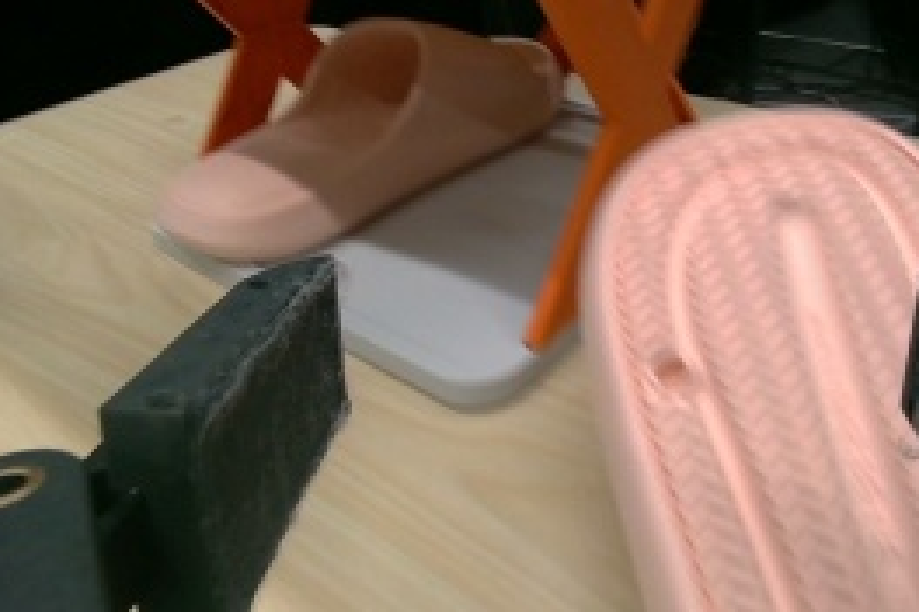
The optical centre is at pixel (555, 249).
1. how far is the slipper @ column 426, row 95 from the camera along each axis (x right, y down, z forward)? give three numbers in centimeters.
[-6.6, -7.9, 38.8]
